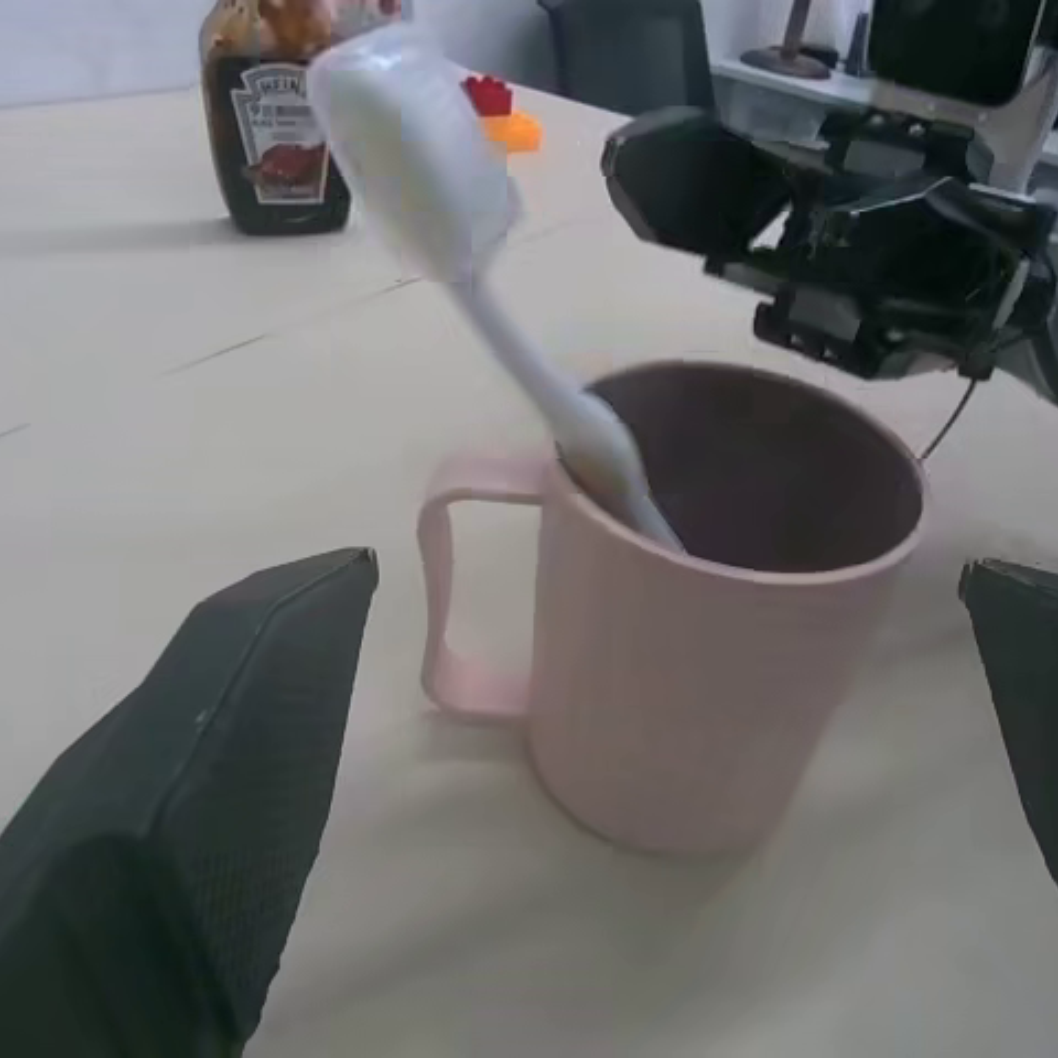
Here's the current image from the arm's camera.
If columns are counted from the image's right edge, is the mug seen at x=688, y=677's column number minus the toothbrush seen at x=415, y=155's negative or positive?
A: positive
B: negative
B
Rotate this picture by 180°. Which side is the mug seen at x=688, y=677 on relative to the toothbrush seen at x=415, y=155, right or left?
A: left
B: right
A
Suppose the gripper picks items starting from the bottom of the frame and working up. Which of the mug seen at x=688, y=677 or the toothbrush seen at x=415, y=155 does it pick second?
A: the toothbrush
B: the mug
A
